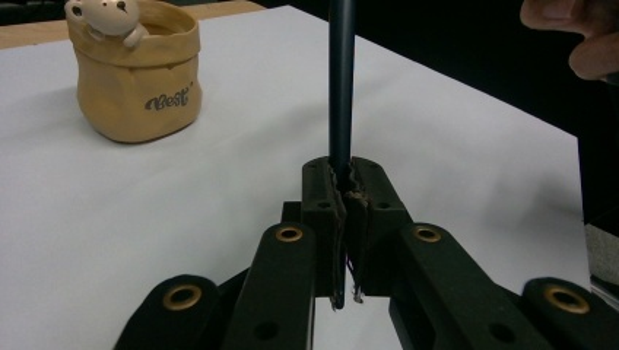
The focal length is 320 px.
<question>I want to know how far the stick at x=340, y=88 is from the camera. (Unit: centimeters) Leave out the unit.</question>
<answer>9.9</answer>
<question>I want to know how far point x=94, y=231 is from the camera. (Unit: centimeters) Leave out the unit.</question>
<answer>17.6</answer>
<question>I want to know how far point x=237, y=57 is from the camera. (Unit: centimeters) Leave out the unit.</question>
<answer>37.3</answer>
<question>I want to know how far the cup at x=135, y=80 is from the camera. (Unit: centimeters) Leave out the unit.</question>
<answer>20.1</answer>
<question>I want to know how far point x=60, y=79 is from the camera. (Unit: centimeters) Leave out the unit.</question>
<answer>26.8</answer>
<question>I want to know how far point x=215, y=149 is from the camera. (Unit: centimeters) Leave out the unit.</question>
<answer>24.8</answer>
